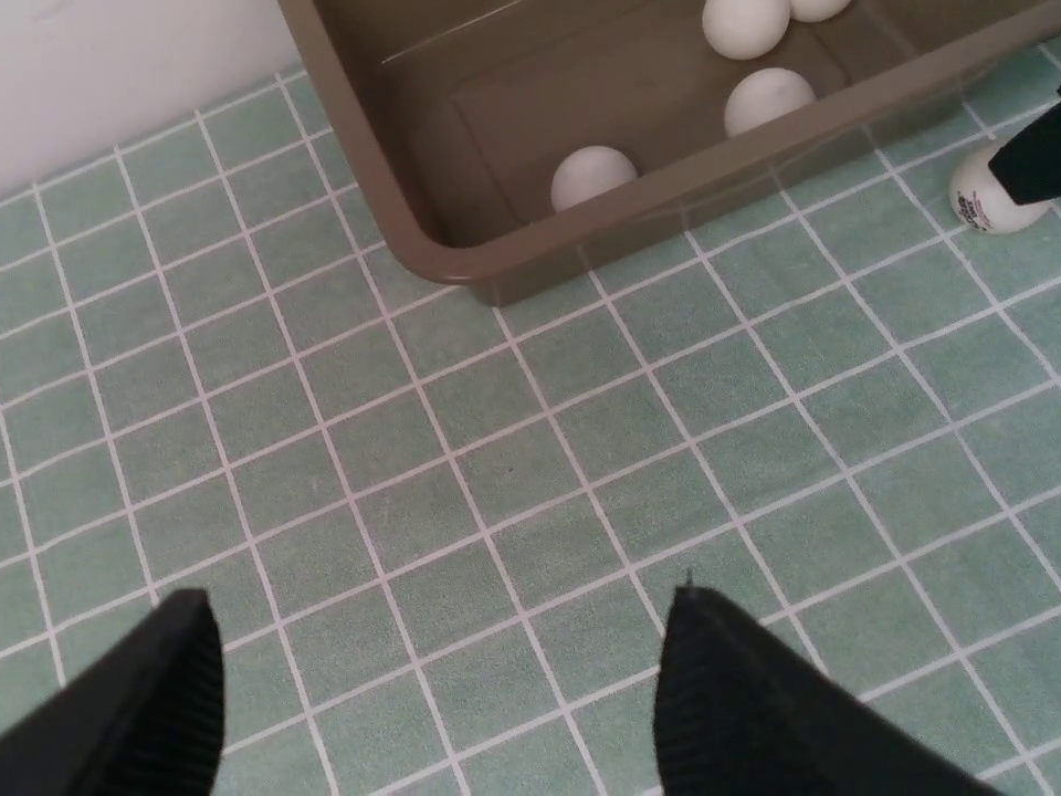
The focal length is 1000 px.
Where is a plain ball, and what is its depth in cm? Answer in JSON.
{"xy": [596, 169], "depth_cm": 44.1}
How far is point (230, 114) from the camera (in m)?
0.540
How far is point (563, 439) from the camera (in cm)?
43.6
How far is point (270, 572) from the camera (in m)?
0.434
